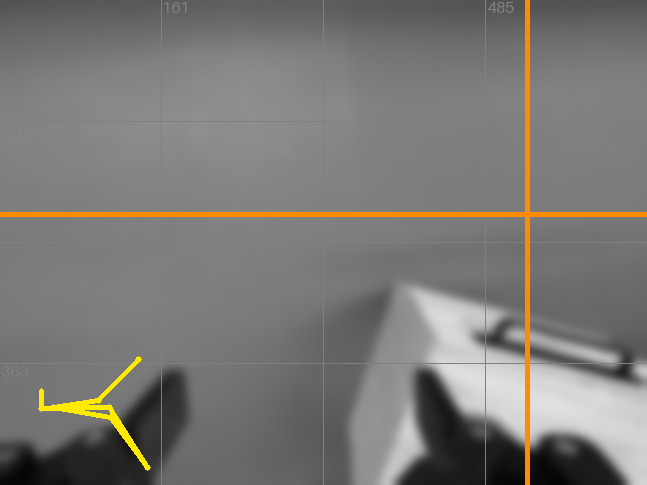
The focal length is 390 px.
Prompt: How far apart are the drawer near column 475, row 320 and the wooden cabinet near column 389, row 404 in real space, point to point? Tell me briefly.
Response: roughly 154 millimetres

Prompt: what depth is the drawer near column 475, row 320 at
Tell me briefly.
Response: Looks like 503 millimetres.

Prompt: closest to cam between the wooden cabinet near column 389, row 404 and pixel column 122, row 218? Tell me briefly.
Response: The wooden cabinet near column 389, row 404, by the look of it.

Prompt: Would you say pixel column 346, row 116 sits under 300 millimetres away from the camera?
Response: nope

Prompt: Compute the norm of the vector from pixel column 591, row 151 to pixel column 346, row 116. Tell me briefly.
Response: Roughly 351 millimetres in a straight line.

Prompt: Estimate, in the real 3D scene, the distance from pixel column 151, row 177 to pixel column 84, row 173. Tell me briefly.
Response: About 97 millimetres apart.

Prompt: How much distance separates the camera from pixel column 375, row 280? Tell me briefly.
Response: The depth is 594 millimetres.

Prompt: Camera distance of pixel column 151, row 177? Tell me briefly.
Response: About 560 millimetres.

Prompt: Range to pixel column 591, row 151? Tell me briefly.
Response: About 549 millimetres from the camera.

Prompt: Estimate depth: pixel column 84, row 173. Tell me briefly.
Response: Around 559 millimetres.

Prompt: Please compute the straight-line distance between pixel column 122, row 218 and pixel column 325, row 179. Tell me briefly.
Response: I get 303 millimetres.

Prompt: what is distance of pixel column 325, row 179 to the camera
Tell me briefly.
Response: 560 millimetres from the camera.

